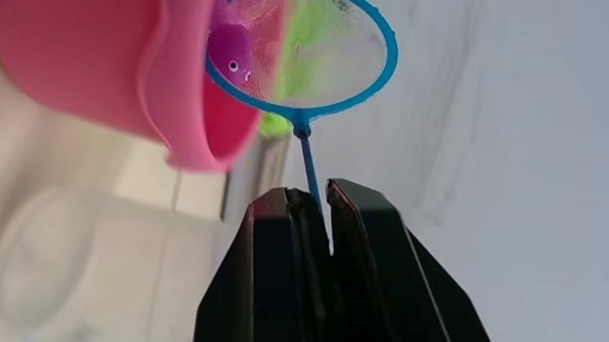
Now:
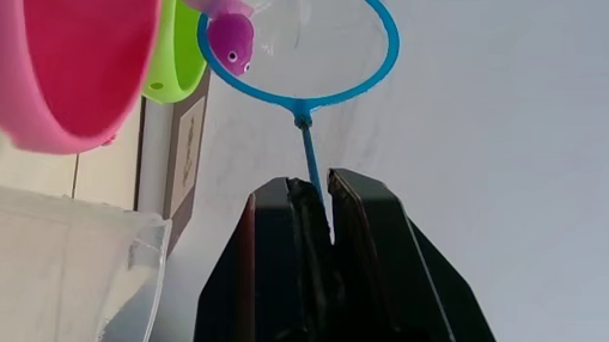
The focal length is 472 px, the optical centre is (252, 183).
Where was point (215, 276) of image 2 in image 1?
on the gripper
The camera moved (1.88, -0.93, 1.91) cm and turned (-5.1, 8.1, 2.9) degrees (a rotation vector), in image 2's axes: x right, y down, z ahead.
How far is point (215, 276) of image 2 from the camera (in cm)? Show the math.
Same point in image 1: it moves with the camera, so can't triangulate
Depth ≈ 6.7 cm
